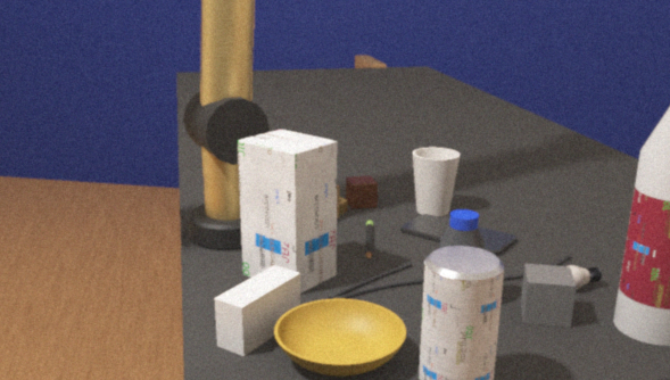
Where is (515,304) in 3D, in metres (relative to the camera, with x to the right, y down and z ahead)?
(0.201, 0.127, 0.776)

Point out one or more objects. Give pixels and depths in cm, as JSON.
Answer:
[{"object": "block", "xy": [547, 295], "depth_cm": 72.0}, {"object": "bowl", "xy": [340, 336], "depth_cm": 70.0}, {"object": "cup", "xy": [435, 179], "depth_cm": 101.7}]

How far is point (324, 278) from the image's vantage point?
2.715 ft

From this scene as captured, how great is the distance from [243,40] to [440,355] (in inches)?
18.43

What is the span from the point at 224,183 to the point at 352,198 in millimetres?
228

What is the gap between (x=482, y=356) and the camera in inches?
23.16

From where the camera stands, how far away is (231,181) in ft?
2.977

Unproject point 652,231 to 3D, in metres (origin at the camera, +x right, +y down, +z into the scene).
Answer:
(0.304, 0.040, 0.669)

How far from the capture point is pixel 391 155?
1.365 m

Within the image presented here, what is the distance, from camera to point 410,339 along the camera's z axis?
70.2 cm

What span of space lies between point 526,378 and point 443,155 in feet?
1.586

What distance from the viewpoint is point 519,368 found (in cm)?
65.3

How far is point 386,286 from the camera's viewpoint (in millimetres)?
808

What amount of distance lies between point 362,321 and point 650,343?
289 mm

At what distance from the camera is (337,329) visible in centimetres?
70.6
